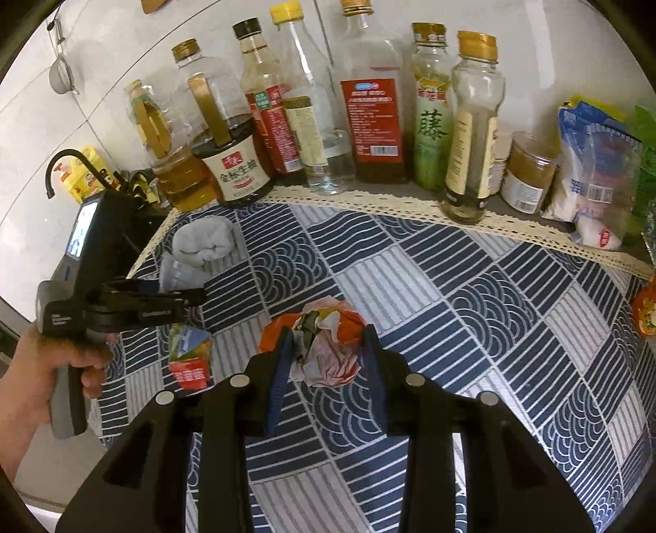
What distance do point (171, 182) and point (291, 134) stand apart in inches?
8.55

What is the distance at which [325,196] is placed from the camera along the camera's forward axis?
0.32m

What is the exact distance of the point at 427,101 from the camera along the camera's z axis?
0.20m

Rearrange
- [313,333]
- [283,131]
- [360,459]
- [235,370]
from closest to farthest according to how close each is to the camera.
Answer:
[313,333] → [360,459] → [235,370] → [283,131]

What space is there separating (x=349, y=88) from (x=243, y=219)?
21.8 centimetres

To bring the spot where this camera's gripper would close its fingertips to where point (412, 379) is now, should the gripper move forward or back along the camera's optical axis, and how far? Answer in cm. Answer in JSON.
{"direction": "back", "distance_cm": 5.5}

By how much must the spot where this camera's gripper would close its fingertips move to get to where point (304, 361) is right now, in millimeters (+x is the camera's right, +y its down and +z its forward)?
(-11, 7, -12)

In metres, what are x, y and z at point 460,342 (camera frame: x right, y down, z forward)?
(0.111, 0.058, 0.179)

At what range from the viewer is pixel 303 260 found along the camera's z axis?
263 mm

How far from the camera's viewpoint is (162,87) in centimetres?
22.7

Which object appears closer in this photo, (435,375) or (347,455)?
(347,455)

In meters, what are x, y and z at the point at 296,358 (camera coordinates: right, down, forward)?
(-0.014, 0.042, 0.119)

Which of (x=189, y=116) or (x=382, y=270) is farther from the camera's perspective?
(x=189, y=116)

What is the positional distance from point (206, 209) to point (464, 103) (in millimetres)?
382

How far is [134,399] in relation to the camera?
0.20 metres

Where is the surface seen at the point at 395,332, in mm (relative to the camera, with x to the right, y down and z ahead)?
(58, 50, 199)

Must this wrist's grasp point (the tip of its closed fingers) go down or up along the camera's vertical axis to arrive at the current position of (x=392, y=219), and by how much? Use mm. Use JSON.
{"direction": "up", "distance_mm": 96}

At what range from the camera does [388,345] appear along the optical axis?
0.637 feet

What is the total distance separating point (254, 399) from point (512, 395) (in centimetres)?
19.4

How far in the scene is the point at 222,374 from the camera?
20.8cm

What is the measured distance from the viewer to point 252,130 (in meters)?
0.28

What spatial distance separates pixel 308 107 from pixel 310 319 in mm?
211

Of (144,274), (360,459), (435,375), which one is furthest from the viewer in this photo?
(144,274)

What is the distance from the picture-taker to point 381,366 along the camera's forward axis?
3.29 inches

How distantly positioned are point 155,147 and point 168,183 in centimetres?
7.4

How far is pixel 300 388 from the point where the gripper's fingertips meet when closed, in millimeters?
86

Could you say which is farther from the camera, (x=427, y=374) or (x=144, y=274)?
(x=144, y=274)
